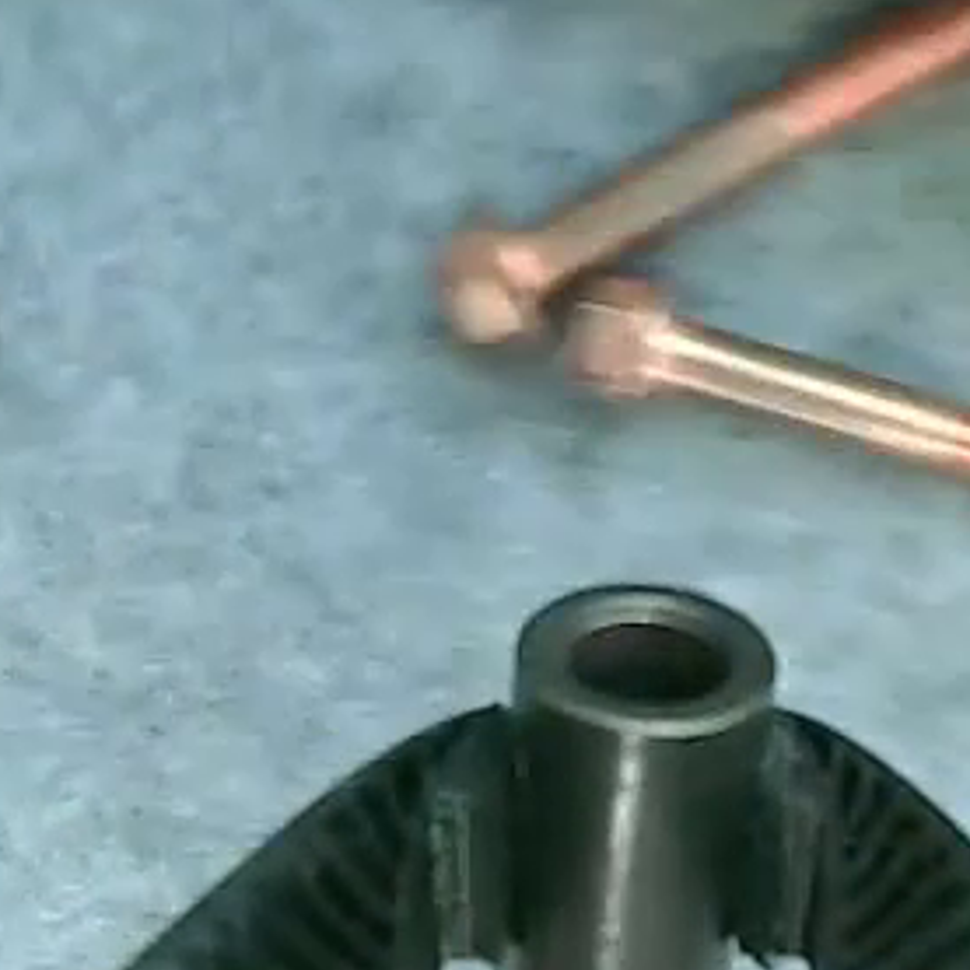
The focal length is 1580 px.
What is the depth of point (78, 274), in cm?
20.4
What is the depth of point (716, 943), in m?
0.12
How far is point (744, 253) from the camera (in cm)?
19.8
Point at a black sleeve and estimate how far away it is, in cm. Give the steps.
Pixel: (632, 849)
Edges: (432, 842), (810, 842)
Size in pixels = 810 - 432 = 378 px
Physical size ≈ 2.7 cm
Distance = focal length × physical size / size in pixels = 1580 × 2.7 / 378 = 11.3 cm
